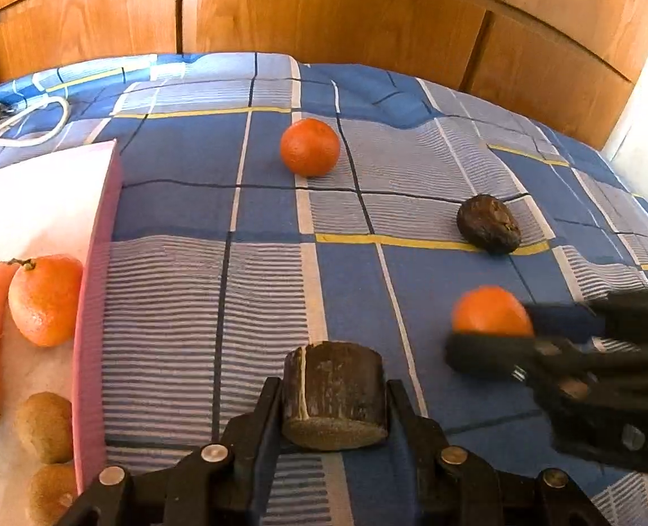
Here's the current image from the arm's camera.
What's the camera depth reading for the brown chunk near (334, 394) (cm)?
Its depth is about 9.5 cm.
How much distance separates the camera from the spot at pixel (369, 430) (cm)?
That's 9.3 cm.
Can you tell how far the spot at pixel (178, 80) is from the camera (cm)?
It's about 30.6 cm away.
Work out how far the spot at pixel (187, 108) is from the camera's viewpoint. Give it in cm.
Roughly 27.1 cm.
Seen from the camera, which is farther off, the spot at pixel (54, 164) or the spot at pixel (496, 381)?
The spot at pixel (54, 164) is the more distant one.
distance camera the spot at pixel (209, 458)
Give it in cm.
Its depth is about 6.8 cm.
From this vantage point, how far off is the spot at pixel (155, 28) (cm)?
31.7 cm from the camera.
